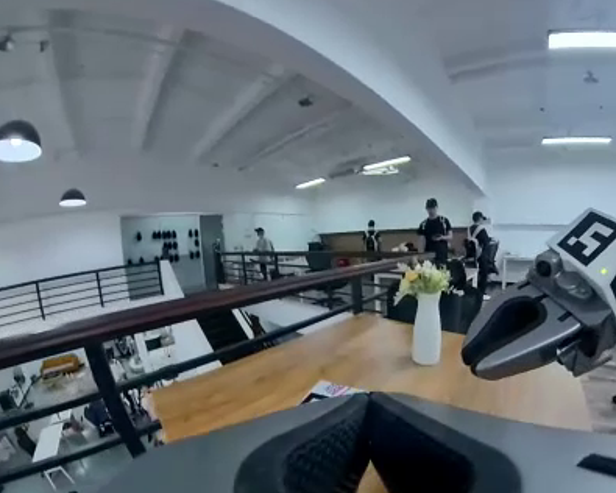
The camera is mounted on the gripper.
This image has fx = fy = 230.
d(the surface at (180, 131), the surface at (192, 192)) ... 6.4 feet
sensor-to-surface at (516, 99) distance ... 8.8 feet
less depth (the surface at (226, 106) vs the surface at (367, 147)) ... the surface at (226, 106)
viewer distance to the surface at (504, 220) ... 13.7 feet
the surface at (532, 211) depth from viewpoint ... 12.1 feet
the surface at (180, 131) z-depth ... 16.2 feet
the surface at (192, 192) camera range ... 21.5 feet
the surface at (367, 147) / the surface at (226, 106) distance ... 10.6 feet
